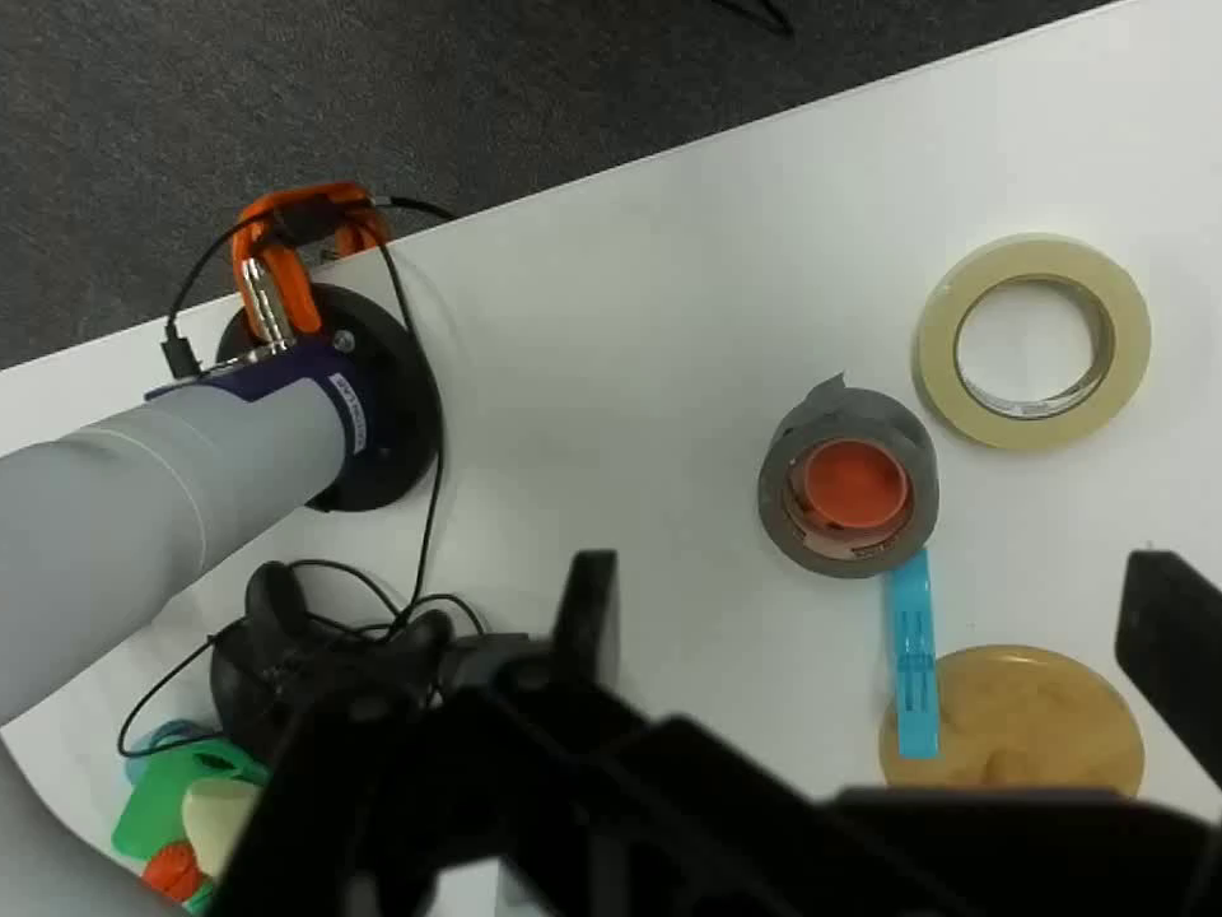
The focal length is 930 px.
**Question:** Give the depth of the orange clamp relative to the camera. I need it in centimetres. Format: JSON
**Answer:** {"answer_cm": 59.2}

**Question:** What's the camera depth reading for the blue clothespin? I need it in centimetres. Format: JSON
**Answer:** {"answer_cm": 56.3}

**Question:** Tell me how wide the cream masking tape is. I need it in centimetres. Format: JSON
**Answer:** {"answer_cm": 12.3}

